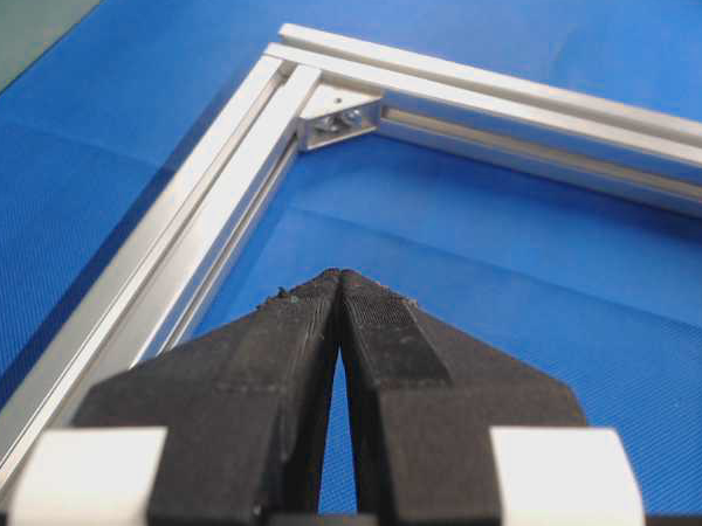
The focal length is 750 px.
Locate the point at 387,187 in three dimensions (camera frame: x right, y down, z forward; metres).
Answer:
(0.016, -0.034, 0.334)

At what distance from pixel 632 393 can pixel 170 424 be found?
0.778 ft

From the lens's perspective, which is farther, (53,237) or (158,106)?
(158,106)

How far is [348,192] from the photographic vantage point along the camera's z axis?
33.0 cm

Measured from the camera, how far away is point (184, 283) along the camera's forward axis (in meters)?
0.263

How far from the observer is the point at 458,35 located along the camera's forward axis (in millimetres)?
419

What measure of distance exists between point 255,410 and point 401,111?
0.295 meters

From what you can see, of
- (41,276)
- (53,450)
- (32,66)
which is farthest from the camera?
(32,66)

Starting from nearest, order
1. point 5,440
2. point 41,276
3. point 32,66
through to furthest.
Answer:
1. point 5,440
2. point 41,276
3. point 32,66

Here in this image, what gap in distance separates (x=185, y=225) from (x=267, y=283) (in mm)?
40

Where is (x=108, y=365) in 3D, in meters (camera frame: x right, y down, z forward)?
(-0.081, 0.034, 0.245)

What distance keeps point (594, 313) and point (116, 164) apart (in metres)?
0.215

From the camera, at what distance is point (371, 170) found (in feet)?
1.120

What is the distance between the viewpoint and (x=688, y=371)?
0.280 meters

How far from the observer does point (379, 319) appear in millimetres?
107

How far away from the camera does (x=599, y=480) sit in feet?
0.208

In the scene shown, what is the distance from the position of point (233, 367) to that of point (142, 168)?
26.7 cm

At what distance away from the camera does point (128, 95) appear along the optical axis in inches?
14.39

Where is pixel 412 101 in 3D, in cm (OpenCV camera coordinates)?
(2.8, -7.4, 34.1)

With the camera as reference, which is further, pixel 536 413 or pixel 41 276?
pixel 41 276

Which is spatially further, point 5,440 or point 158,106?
point 158,106

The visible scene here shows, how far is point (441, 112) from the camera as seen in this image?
0.341m

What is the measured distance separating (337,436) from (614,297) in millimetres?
129
